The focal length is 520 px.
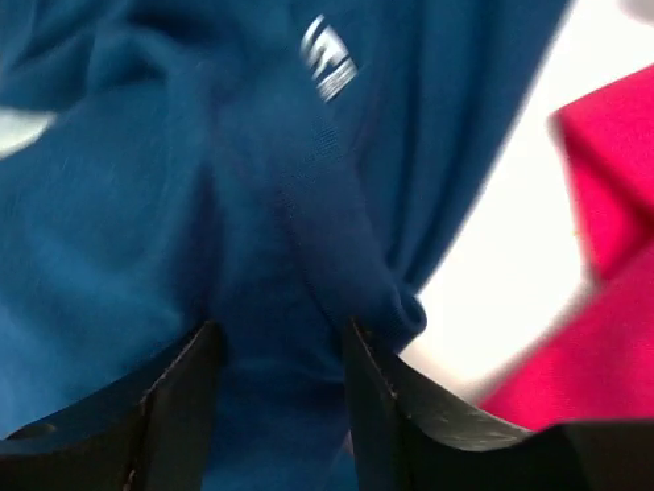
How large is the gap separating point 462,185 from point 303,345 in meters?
0.066

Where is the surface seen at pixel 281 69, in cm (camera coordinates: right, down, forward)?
(-1.3, -4.8, 14.5)

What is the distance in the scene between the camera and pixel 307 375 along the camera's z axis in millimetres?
142

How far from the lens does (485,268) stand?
0.537 ft

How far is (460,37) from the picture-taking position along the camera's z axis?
0.151 metres

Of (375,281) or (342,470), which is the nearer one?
(375,281)

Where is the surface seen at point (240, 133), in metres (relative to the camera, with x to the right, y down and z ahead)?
(-0.022, -0.028, 0.130)

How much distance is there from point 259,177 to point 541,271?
0.089 metres

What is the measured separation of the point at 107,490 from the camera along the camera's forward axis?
0.058m

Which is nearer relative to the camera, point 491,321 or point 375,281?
point 375,281

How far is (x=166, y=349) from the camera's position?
0.384 ft

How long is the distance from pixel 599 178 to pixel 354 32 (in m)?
0.080

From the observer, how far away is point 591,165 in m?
0.151

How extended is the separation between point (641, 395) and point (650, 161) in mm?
60

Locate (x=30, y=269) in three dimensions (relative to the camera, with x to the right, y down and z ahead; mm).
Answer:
(-75, 6, 127)

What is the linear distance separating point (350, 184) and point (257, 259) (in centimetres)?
3.0

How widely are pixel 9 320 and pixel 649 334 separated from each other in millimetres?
158

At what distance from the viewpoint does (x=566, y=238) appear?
15.6 cm

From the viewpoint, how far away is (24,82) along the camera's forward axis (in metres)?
0.149

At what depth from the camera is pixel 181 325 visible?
0.124m

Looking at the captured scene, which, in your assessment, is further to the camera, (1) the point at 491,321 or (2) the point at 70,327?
(1) the point at 491,321
